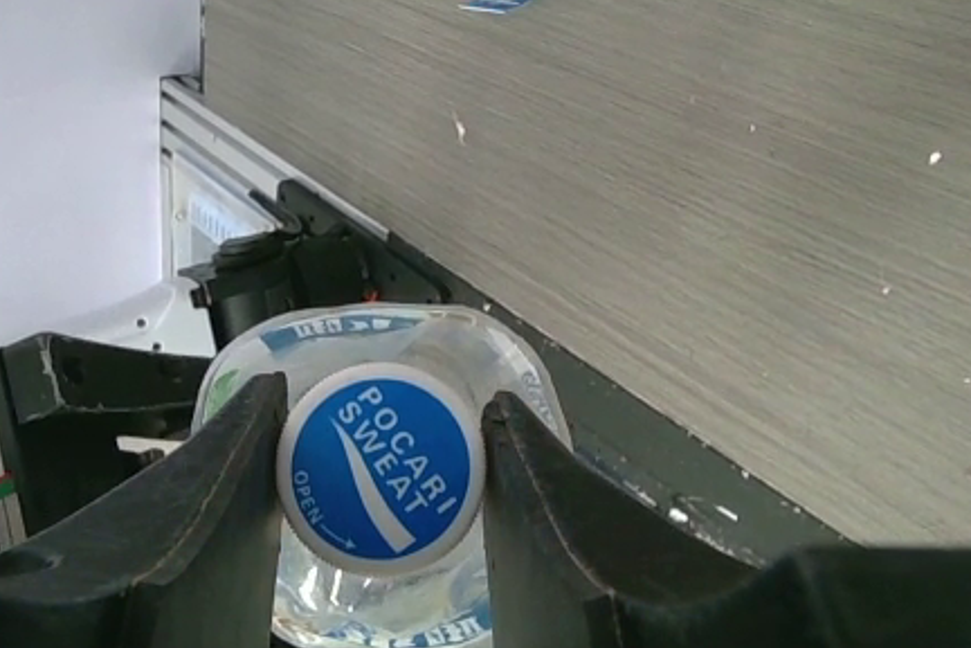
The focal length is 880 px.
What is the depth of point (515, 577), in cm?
10.0
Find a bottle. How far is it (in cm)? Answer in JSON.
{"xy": [389, 381], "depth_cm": 12.3}
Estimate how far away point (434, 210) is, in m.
0.60
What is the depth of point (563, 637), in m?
0.07
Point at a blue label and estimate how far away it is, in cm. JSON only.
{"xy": [380, 471], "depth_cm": 12.1}
